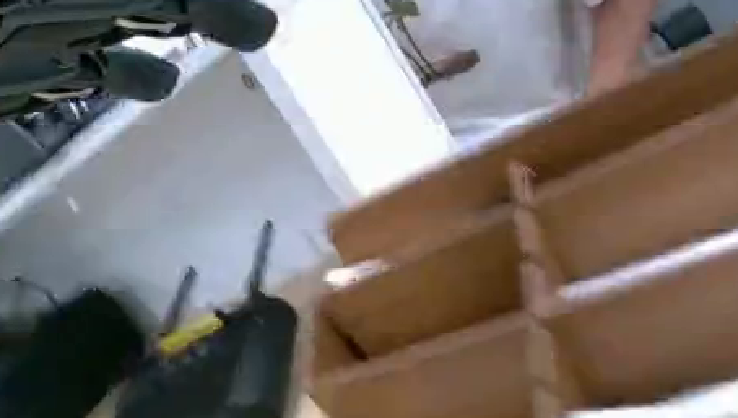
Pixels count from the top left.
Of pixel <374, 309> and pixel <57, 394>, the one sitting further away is pixel <57, 394>.
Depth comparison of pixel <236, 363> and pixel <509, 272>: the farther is pixel <236, 363>.
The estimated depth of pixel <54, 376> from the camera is 63.0 centimetres.
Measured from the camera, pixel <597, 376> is 23.8 centimetres away.
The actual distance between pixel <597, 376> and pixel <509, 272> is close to 5.2 centimetres.
